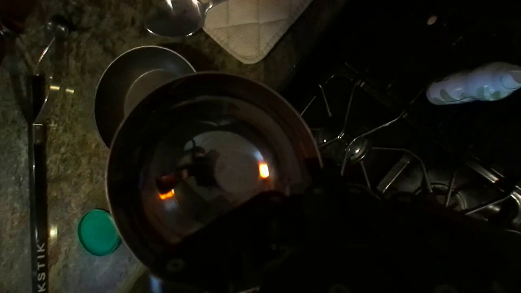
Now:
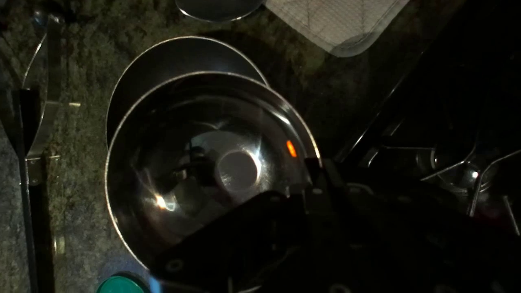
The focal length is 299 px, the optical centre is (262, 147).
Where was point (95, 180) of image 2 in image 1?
[83, 141]
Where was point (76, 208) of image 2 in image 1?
[67, 162]
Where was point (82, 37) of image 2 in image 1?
[79, 41]
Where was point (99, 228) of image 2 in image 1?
[84, 176]
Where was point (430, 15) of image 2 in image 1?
[298, 41]
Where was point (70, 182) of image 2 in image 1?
[64, 143]
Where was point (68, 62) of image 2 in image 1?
[68, 58]
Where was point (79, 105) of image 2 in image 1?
[73, 91]
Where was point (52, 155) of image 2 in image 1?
[52, 124]
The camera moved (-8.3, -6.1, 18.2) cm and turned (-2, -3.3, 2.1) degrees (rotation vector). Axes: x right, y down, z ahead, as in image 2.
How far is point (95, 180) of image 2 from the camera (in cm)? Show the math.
Match in image 1: (83, 141)
Lens distortion: small
Without the rotation = (83, 141) rotated by (2, 3.3, -2.1) degrees = (105, 137)
Shift in y = 137 - 180 = -43 px
Pixels from centre = 137 - 147 = -10 px
Depth = (focal length · move down - pixels from centre · move ahead) / shift = (299 · (-6.1) - (-10) · 18.2) / (-43) = (-1823.9 - (-182)) / (-43) = -1641.9 / (-43) = 38.2 cm
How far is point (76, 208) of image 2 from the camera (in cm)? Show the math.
Match in image 1: (67, 162)
Lens distortion: small
Without the rotation = (67, 162) rotated by (2, 3.3, -2.1) degrees = (91, 158)
Shift in y = 158 - 208 = -50 px
Pixels from centre = 158 - 147 = 11 px
Depth = (focal length · move down - pixels from centre · move ahead) / shift = (299 · (-6.1) - 11 · 18.2) / (-50) = (-1823.9 - 200.2) / (-50) = -2024.1 / (-50) = 40.5 cm
